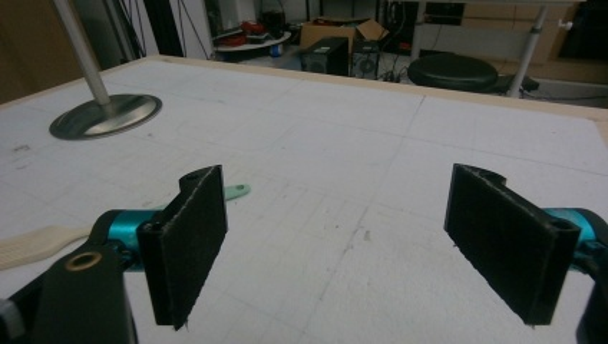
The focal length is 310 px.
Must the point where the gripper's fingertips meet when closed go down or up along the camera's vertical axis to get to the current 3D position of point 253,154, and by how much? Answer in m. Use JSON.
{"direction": "up", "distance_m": 0.026}

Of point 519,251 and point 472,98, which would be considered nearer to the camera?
point 519,251

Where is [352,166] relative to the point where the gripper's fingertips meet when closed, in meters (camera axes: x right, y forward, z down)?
(0.040, 0.203, -0.011)

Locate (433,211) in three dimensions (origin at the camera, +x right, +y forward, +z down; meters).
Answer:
(0.107, 0.257, 0.033)

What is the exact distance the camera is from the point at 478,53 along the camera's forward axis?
5.673ft

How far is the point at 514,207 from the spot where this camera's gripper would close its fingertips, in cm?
5.7

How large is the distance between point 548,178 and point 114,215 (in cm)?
34.1

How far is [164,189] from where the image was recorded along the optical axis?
302 mm

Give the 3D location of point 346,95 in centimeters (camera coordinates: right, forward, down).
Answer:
(6.3, 46.5, -11.4)

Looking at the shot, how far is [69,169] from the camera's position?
1.117ft

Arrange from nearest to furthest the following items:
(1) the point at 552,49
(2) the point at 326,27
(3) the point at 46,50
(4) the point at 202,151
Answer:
(4) the point at 202,151 < (3) the point at 46,50 < (1) the point at 552,49 < (2) the point at 326,27

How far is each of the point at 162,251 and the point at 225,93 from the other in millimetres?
467

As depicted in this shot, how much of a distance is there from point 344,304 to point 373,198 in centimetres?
10.6

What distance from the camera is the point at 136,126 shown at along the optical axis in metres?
0.418

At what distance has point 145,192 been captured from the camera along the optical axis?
0.982 feet

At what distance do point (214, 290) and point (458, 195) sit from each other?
17.1 centimetres

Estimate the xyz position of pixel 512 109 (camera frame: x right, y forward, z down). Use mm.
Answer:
(270, 400, -80)

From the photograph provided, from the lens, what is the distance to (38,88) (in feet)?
4.868

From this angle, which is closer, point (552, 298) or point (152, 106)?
point (552, 298)

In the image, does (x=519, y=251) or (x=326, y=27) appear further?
(x=326, y=27)

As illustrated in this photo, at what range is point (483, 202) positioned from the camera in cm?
8.4

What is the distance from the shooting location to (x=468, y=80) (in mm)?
1044

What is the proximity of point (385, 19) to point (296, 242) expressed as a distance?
9.823ft

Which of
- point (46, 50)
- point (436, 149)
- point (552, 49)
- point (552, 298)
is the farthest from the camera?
point (552, 49)

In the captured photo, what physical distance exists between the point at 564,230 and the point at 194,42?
2663 mm

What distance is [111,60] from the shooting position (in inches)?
82.21

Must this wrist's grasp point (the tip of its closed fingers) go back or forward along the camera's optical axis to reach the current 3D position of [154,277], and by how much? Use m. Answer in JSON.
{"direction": "back", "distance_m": 0.047}
